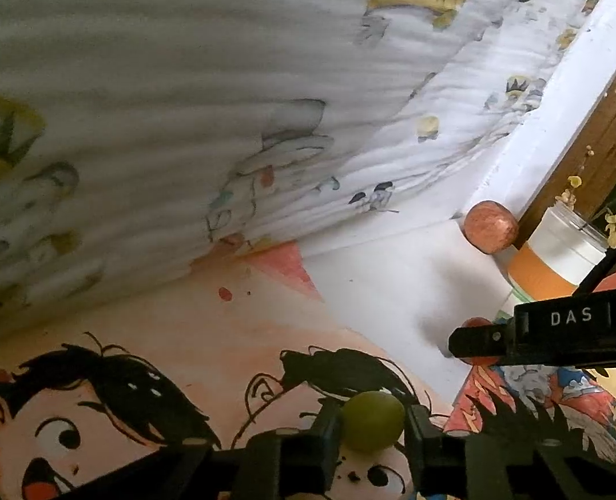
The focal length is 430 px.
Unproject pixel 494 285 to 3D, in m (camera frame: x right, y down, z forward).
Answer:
(0.189, 0.033, 0.401)

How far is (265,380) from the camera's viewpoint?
0.561ft

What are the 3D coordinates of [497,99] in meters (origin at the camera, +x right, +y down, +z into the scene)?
(0.122, -0.106, 0.253)

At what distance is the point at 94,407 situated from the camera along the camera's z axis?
12.2 centimetres

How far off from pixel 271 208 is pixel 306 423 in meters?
0.087

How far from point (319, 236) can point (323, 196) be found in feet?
0.253

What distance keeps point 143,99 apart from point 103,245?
44mm

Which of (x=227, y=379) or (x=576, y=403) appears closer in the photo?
(x=227, y=379)

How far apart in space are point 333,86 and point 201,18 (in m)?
0.061

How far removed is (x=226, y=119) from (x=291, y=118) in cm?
2.7

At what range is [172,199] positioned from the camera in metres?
0.121

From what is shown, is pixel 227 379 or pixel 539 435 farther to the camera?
pixel 539 435

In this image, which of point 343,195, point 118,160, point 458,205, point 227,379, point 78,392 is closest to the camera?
point 118,160

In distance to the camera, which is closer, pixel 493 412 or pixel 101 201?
pixel 101 201

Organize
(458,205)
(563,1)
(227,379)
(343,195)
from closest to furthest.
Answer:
(227,379), (343,195), (563,1), (458,205)

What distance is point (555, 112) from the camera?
1.515 feet

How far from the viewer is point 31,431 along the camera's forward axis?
103 millimetres

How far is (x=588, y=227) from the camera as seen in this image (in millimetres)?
373

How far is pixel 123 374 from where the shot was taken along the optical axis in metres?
0.137

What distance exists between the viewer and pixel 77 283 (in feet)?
0.372

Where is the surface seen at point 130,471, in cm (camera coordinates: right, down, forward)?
(-3.9, 4.4, 7.5)

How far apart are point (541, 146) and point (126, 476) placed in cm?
55.8

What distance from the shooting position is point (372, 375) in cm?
20.4
